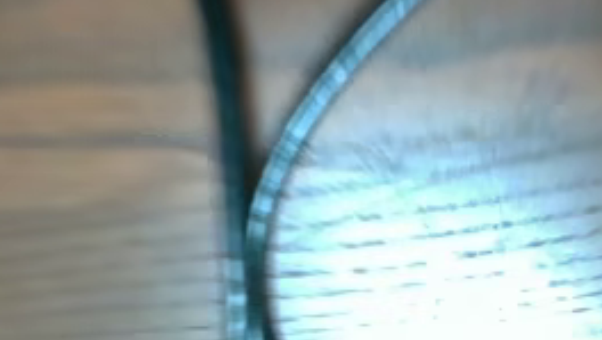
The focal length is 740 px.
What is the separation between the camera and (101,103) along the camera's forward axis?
162 millimetres

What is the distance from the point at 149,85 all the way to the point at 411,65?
0.183 ft

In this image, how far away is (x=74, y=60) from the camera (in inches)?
6.29

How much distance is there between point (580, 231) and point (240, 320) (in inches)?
3.02

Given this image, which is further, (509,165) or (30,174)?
(30,174)

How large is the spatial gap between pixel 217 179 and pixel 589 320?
82 millimetres

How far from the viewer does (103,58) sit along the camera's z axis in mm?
158

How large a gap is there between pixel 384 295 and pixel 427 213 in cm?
2.2

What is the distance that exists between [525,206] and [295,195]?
0.152 feet

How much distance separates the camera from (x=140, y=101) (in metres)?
0.159

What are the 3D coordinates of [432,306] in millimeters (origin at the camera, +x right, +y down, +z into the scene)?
(28, 29, 159)

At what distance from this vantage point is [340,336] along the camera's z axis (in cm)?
16.7

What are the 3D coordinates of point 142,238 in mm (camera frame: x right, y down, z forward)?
(-37, 16, 172)

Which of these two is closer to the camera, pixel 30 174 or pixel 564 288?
pixel 564 288

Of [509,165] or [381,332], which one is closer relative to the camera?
[509,165]

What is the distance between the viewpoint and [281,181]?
15.7 cm

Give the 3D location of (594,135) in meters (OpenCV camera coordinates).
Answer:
(0.054, -0.006, 0.138)

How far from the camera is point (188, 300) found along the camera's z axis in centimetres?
17.4

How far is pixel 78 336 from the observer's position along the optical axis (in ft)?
0.615

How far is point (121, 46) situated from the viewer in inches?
6.14

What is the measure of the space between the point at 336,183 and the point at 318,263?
0.019 meters
